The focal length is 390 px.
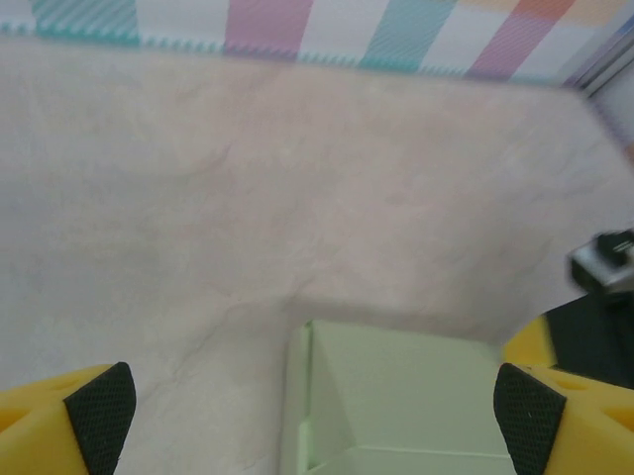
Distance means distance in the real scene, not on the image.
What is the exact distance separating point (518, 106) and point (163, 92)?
0.464 metres

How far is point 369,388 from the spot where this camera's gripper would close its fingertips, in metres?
0.129

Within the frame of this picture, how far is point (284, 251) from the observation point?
1.049ft

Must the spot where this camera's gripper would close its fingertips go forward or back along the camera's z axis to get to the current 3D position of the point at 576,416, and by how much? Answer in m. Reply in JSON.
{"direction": "back", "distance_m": 0.027}

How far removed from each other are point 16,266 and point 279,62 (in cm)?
31.9

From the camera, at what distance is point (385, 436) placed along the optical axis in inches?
7.19

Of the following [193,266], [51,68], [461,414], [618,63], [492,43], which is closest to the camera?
[461,414]

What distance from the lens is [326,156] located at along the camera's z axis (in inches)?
15.09

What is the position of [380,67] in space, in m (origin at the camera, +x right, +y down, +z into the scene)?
(0.091, -0.223, 0.504)

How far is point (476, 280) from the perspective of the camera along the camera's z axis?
0.366 metres

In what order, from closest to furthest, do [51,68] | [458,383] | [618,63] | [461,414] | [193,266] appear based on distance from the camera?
1. [461,414]
2. [458,383]
3. [193,266]
4. [51,68]
5. [618,63]

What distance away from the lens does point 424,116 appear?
46.2cm

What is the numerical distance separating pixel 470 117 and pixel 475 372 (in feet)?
1.170

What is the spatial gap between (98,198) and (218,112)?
138mm

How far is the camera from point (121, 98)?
343 mm

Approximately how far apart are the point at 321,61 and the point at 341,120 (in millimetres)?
112

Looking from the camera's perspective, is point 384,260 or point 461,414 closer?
point 461,414

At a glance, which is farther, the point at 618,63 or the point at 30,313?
the point at 618,63

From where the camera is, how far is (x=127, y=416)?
0.090 meters

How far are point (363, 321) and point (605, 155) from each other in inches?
18.95

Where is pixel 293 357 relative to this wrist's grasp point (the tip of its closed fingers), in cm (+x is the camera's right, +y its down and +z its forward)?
(-1.3, 4.8, 17.8)

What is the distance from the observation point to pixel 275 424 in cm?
25.7

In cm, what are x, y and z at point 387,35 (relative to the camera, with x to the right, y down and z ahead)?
(9.3, -24.8, 47.1)

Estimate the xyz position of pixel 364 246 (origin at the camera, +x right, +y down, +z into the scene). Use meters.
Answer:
(0.047, 0.007, 0.346)

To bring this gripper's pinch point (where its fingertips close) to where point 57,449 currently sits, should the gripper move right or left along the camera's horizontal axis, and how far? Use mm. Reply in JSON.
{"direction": "left", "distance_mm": 45}

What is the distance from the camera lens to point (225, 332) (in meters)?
0.275

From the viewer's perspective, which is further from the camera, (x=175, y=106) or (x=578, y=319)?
(x=175, y=106)
